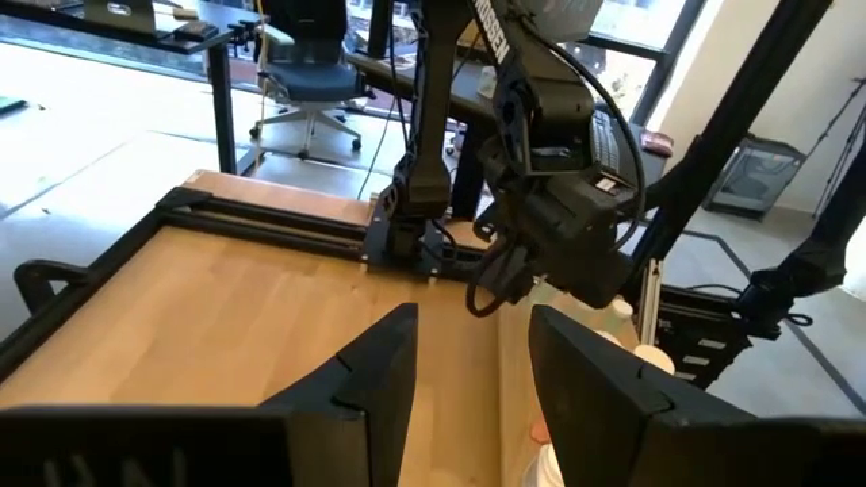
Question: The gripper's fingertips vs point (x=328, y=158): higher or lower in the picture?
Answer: lower

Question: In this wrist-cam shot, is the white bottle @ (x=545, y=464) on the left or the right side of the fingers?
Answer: right

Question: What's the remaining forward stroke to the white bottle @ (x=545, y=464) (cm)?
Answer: 17.0 cm

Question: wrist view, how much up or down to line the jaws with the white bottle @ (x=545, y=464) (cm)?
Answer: 22.4 cm down

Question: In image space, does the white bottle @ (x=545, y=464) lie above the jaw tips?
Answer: no

